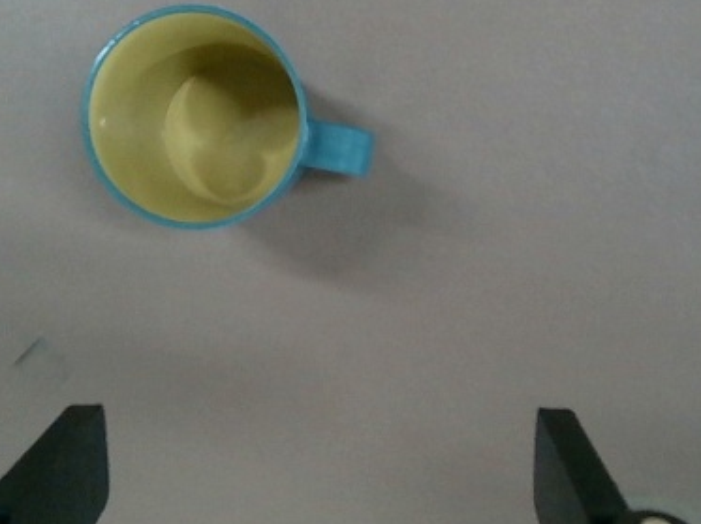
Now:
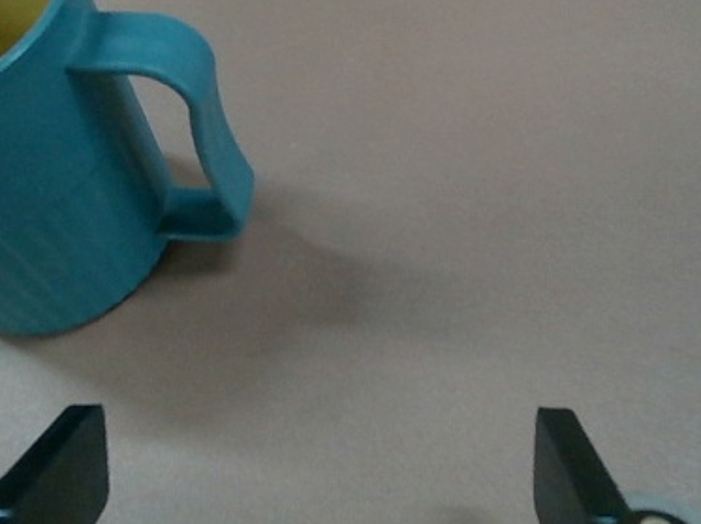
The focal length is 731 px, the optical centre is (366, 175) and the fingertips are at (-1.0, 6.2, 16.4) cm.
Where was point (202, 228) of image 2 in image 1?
[330, 168]
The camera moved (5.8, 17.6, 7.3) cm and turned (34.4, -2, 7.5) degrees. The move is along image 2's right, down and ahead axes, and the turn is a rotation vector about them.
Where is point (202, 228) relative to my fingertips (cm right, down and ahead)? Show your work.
In image 1: (330, 168)
Lens distortion: small
Corrected for the turn = (330, 168) rotated by (-34.4, 2, -7.5) degrees = (384, 668)
Disparity in y = 668 - 228 = 440 px
Pixels from centre = 668 - 175 = 493 px
Depth = (focal length · move down - pixels from centre · move ahead) / disparity = (731 · 17.6 - 493 · 7.3) / 440 = (12865.6 - 3598.9) / 440 = 9266.7 / 440 = 21.1 cm
Right of the camera = (x - centre x) · depth / focal length = (202 - 366) · 21.1 / 731 = -4.7 cm
Down from the camera = (y - centre y) · depth / focal length = (228 - 175) · 21.1 / 731 = 1.5 cm
From the fingertips = (right, down, depth) - fingertips = (-4.7, 1.5, 21.1) - (-1.0, 6.2, 16.4) = (-3.7, -4.7, 4.7) cm
Would the fingertips close on that exact spot? no
